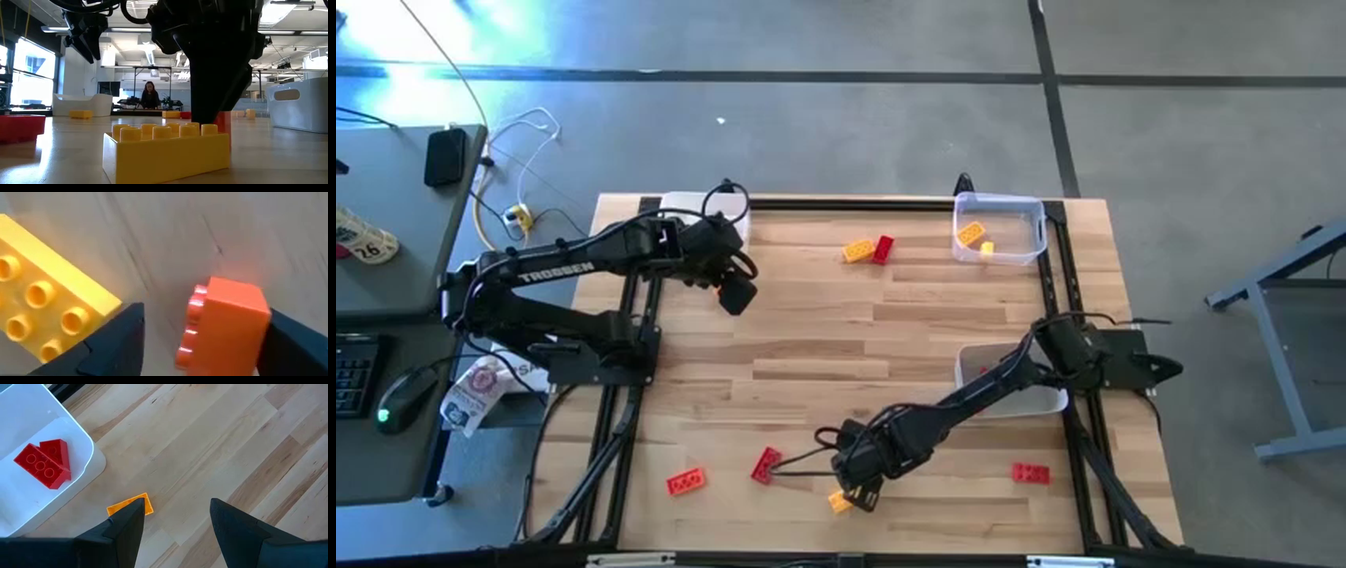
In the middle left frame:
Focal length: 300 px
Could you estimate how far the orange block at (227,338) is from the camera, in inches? About 3.7 inches.
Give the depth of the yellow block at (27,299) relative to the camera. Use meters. About 0.109 meters.
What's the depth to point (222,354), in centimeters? About 9.5 centimeters.
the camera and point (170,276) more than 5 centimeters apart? Yep.
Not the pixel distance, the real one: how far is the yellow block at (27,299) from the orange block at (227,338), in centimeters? About 7.1 centimeters.
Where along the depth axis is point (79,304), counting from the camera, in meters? About 0.110 meters.
